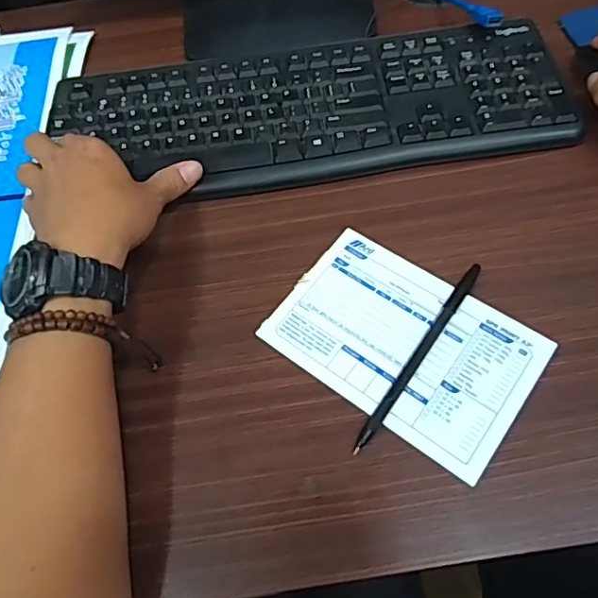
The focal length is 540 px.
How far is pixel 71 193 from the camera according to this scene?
0.339 meters

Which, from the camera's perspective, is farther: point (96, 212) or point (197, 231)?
point (197, 231)

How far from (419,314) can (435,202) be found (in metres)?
0.093

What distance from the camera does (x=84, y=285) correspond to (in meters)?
0.299

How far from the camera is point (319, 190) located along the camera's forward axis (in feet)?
1.378

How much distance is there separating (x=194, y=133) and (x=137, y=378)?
0.208 meters

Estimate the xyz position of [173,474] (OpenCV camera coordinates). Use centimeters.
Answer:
(-7.5, 10.4, 32.9)

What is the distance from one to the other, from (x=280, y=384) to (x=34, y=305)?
0.152 meters

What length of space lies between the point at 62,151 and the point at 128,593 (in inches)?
10.74

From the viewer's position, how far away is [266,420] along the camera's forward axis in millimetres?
341

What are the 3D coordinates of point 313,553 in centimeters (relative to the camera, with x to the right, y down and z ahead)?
(0.8, 13.7, 29.8)

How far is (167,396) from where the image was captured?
1.151 feet

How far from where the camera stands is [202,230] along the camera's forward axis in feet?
1.369

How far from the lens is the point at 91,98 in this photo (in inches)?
18.73

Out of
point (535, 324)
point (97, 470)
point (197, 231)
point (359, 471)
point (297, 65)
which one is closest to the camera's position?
point (97, 470)

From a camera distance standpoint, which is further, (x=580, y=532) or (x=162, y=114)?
(x=162, y=114)

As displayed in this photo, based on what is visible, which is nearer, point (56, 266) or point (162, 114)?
point (56, 266)

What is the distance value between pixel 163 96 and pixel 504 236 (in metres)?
0.308

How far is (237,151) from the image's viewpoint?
42.9cm

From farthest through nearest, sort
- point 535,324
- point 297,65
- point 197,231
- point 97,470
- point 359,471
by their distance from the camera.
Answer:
point 297,65 → point 197,231 → point 535,324 → point 359,471 → point 97,470

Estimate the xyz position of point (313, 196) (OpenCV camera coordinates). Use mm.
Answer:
(12, -80, 417)

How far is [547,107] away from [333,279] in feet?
0.736

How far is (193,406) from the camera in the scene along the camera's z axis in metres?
0.348
